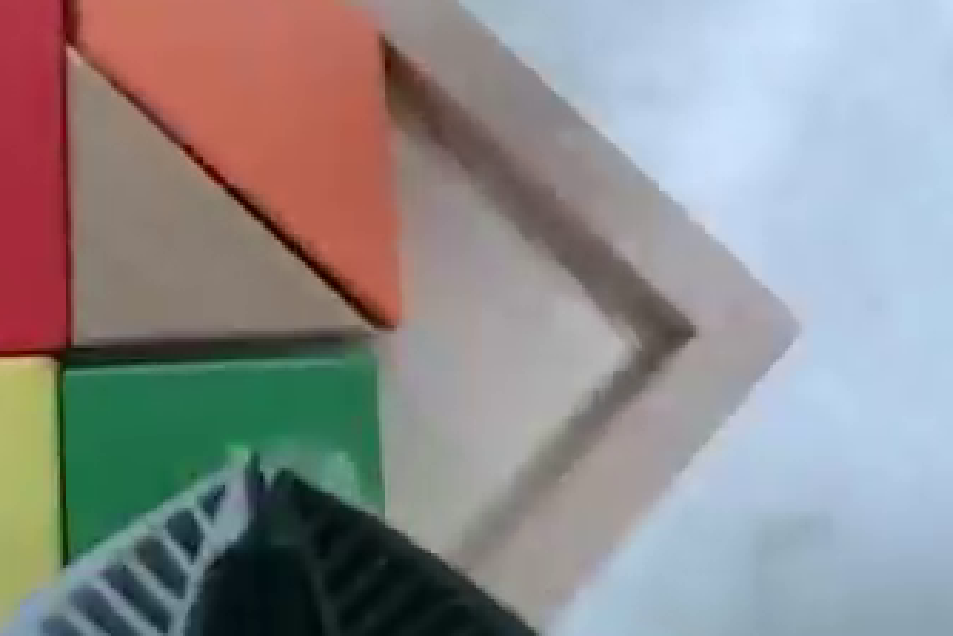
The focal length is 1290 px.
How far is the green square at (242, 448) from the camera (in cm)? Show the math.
Actual size ≈ 3.5 cm
Edge pixels: (62, 458), (381, 442)
Size in the image = √((381 - 62)² + (458 - 442)²) = 319 px
Depth = focal length · actual size / size in the image = 1290 · 3.5 / 319 = 14.2 cm
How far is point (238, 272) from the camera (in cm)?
14.4
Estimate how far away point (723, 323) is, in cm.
15.1
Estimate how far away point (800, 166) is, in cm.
16.1
